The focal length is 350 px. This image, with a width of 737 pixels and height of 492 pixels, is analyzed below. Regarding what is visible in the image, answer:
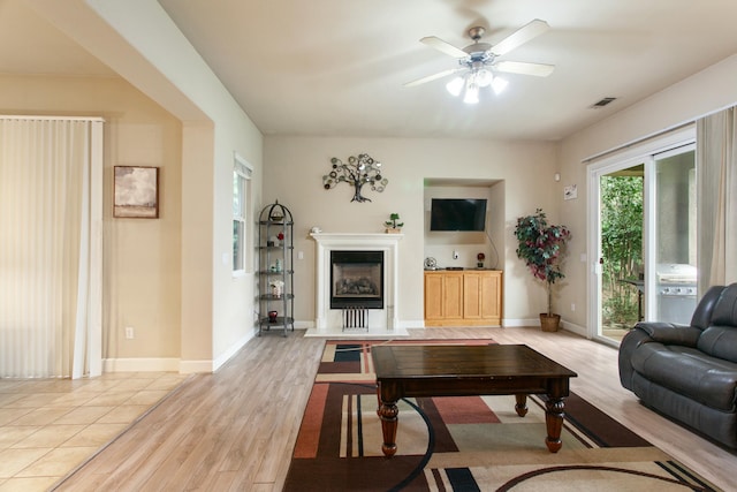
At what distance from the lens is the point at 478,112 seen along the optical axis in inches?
174

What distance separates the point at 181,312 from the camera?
11.5 ft

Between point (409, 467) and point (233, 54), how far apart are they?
3484 millimetres

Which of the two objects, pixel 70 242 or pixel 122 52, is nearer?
pixel 122 52

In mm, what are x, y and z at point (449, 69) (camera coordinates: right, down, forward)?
(722, -1567, 3105)

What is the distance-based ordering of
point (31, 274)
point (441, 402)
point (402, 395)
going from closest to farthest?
point (402, 395) → point (441, 402) → point (31, 274)

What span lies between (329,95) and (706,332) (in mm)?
4051

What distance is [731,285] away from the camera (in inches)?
108

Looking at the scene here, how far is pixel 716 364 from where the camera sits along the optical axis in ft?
7.51

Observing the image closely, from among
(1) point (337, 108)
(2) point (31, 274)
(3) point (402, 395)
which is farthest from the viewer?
(1) point (337, 108)

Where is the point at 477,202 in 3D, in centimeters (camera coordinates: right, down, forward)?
(181, -73, 580)

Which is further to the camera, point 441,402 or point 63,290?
point 63,290

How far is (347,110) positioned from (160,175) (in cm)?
224

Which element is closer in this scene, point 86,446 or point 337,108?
point 86,446

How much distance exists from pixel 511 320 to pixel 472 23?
171 inches

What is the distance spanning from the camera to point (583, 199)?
5.06 metres

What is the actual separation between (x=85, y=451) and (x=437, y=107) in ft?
14.6

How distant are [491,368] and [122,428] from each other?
8.31ft

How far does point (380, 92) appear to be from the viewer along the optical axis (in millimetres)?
3865

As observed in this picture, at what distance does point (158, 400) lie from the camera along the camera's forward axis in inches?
113

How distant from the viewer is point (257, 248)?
5.11 metres

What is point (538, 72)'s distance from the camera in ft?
9.29

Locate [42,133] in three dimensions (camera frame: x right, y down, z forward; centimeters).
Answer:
(-311, -108, 333)
